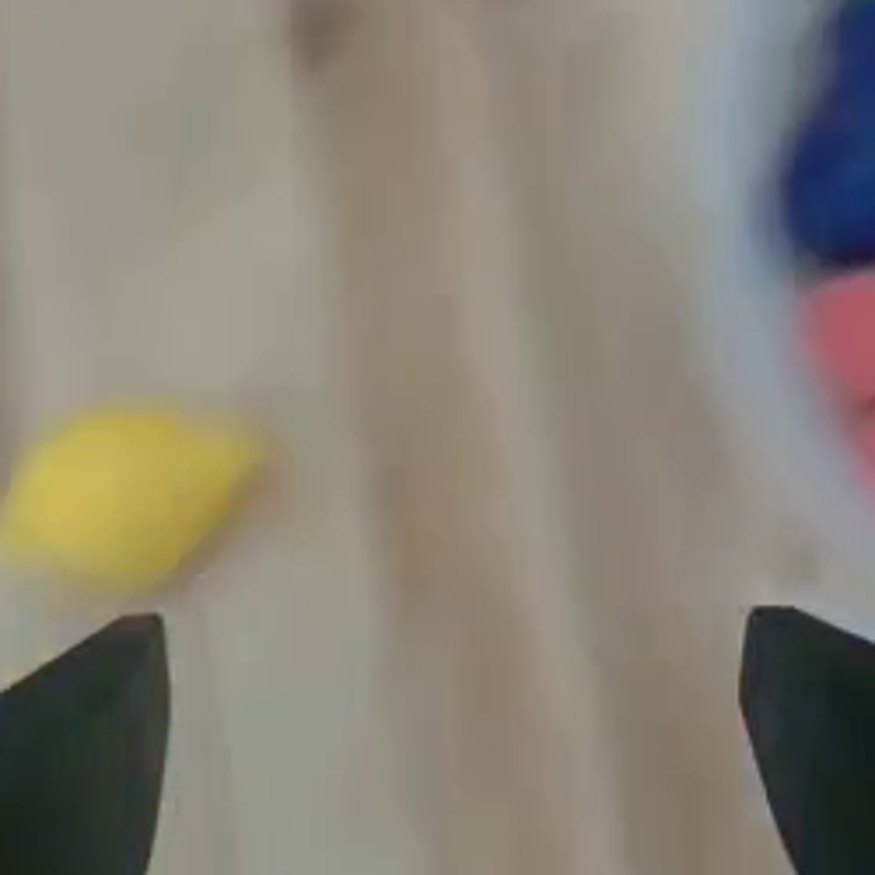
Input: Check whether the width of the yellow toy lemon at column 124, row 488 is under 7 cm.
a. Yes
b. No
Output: a
